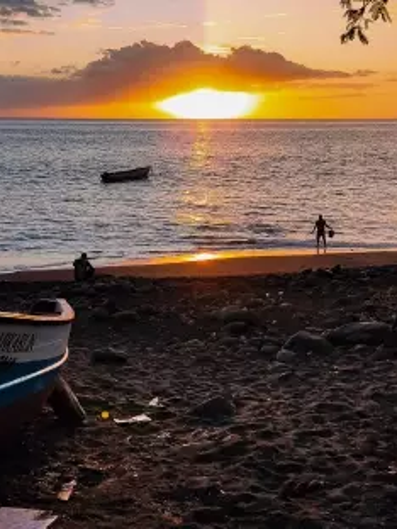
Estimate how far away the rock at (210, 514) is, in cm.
632.0
